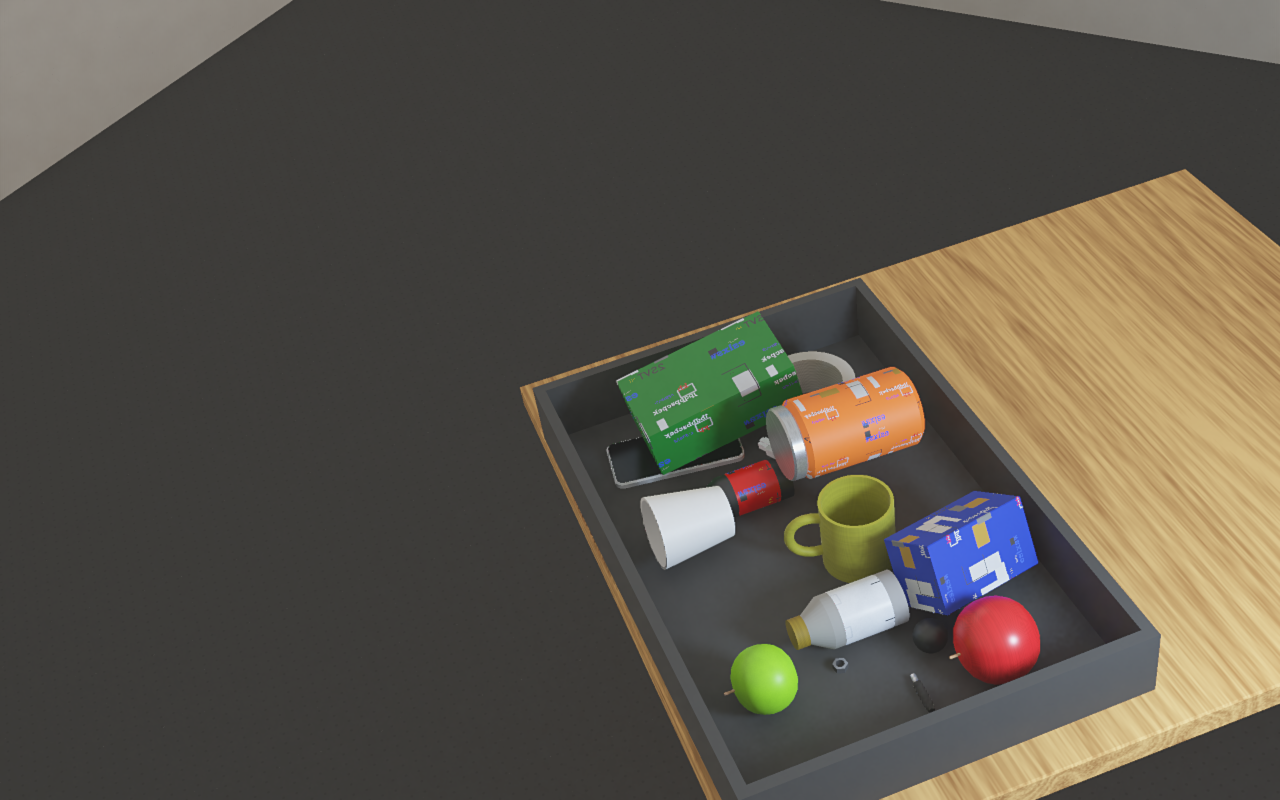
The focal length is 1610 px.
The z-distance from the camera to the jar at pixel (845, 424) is 1.6 metres.
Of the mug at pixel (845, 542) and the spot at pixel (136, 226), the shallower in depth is the mug at pixel (845, 542).
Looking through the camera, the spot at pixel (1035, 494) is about 1.6 metres away.
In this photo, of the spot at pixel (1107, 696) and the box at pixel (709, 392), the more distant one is the box at pixel (709, 392).
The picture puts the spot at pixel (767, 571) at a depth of 1.6 metres.
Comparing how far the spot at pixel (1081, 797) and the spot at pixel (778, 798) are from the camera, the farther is the spot at pixel (1081, 797).
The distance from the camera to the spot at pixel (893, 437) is 1.6 metres.
